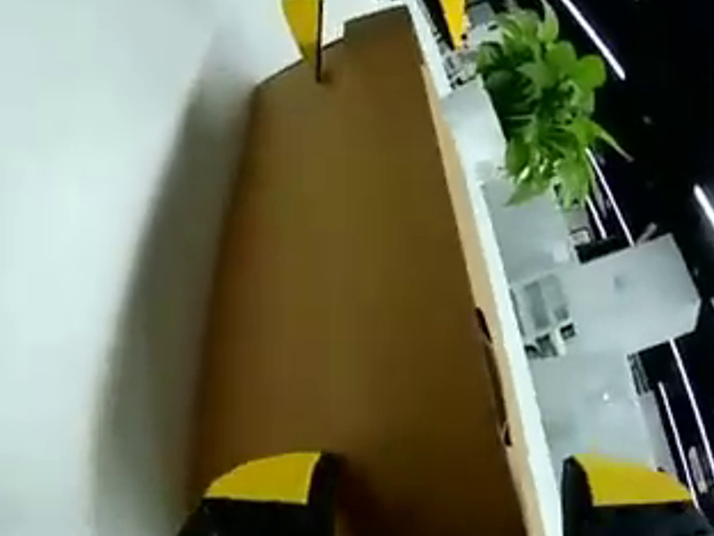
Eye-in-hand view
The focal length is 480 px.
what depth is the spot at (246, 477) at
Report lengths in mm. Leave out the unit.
98
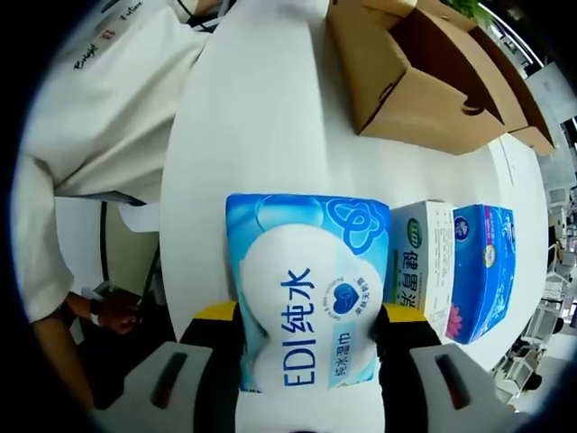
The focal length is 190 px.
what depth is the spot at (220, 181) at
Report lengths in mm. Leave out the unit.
147
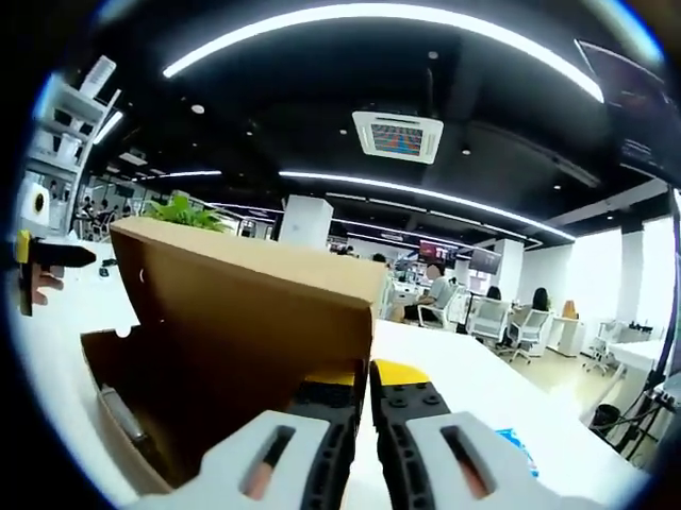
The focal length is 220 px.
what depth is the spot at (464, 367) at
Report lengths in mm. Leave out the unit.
545
